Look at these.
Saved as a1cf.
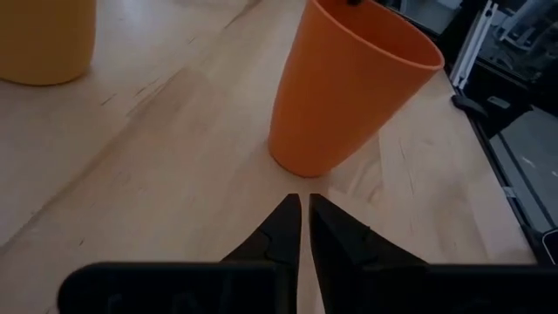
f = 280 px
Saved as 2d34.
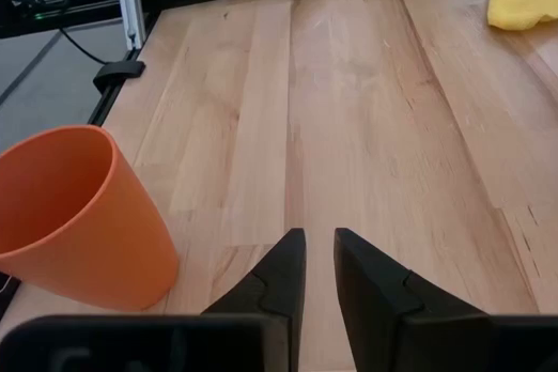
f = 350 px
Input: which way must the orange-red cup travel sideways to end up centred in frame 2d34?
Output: Right.
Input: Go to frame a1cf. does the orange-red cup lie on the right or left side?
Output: Right.
